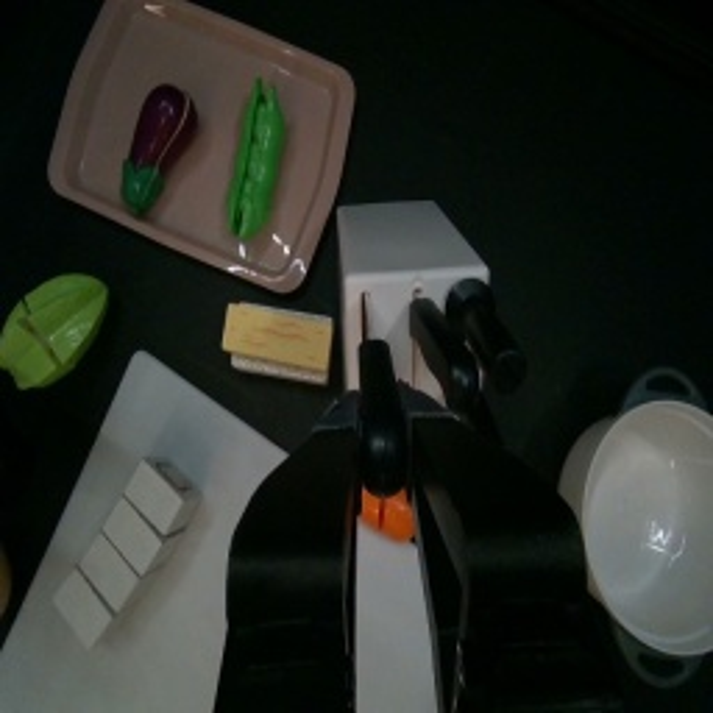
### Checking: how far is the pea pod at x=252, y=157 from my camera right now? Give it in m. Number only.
0.328

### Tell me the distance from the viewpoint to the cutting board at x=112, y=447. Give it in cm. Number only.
33.5

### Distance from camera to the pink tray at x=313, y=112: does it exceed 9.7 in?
Yes.

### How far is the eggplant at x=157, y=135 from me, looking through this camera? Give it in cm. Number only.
32.4

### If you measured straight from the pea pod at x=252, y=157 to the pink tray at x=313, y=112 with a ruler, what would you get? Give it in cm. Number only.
6.5

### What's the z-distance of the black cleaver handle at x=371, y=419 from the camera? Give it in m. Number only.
0.117

